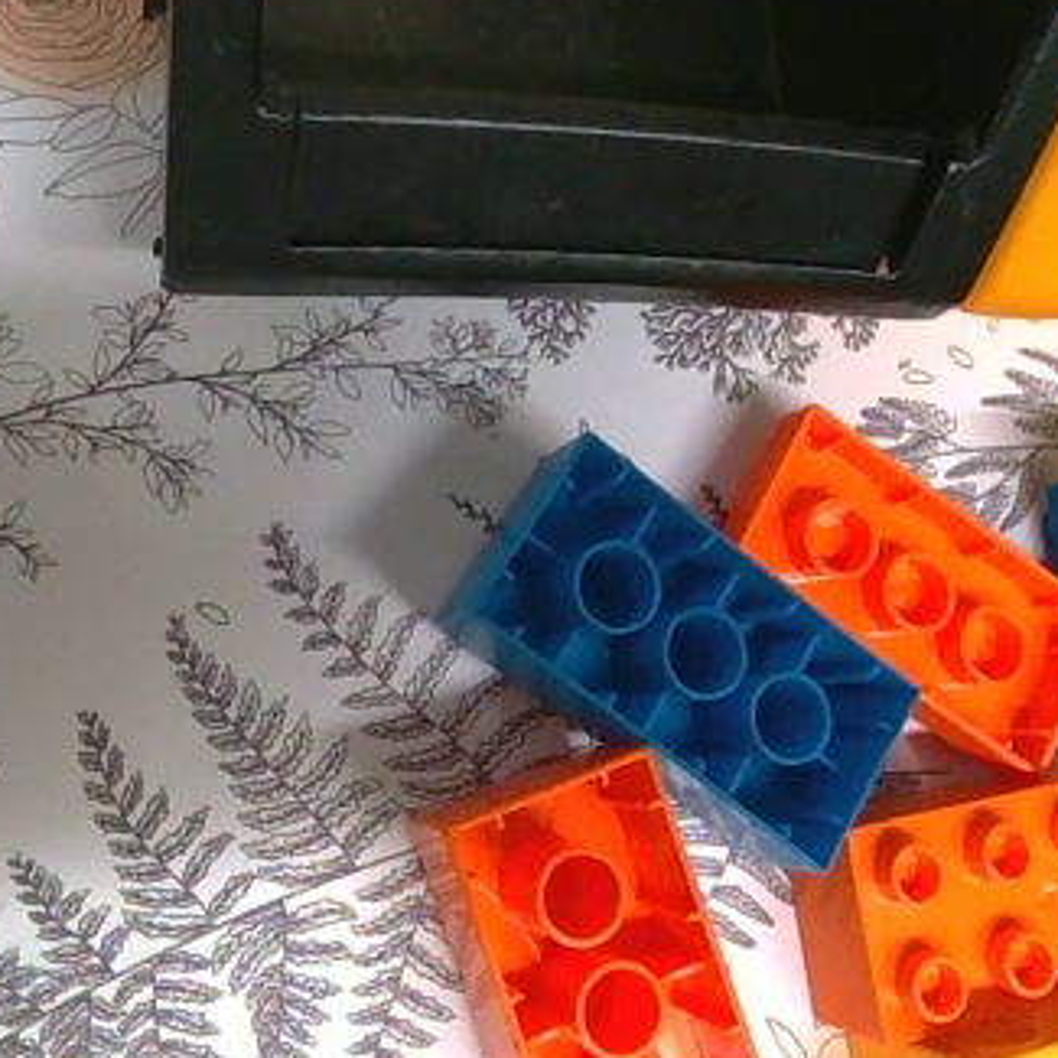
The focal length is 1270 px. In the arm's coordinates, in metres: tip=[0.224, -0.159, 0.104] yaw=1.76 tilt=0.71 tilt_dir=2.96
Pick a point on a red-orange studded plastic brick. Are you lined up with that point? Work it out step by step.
Red-orange studded plastic brick: at (597, 981)
Spot straight below the gripper: (268, 874)
Offset right in the image ≈ 0.043 m
Offset up in the image ≈ -0.014 m
Image right, in the arm's axes = (cos(yaw), sin(yaw)) = (cos(1.76), sin(1.76)) = (-0.188, 0.982)
Image up, in the arm's axes = (-sin(yaw), cos(yaw)) = (-0.982, -0.188)
Move = offset right × image right + offset up × image up = 0.043 × (-0.188, 0.982) + (-0.014) × (-0.982, -0.188) = (0.006, 0.045) m
Target = tip + move = (0.224, -0.159) + (0.006, 0.045) = (0.230, -0.114) m
Distance to move = √(0.006² + 0.045²) = 0.045 m
Lined up (within 0.02 m)? 0.045 ≥ 0.02, so no
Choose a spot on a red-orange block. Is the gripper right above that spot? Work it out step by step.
Red-orange block: at (952, 922)
Spot straight below the gripper: (268, 874)
Offset right in the image ≈ 0.099 m
Offset up in the image ≈ -0.009 m
Image right, in the arm's axes = (cos(yaw), sin(yaw)) = (cos(1.76), sin(1.76)) = (-0.188, 0.982)
Image up, in the arm's axes = (-sin(yaw), cos(yaw)) = (-0.982, -0.188)
Move = offset right × image right + offset up × image up = 0.099 × (-0.188, 0.982) + (-0.009) × (-0.982, -0.188) = (-0.010, 0.099) m
Target = tip + move = (0.224, -0.159) + (-0.010, 0.099) = (0.214, -0.060) m
Distance to move = √((-0.010)² + 0.099²) = 0.100 m
Lined up (within 0.02 m)? 0.100 ≥ 0.02, so no
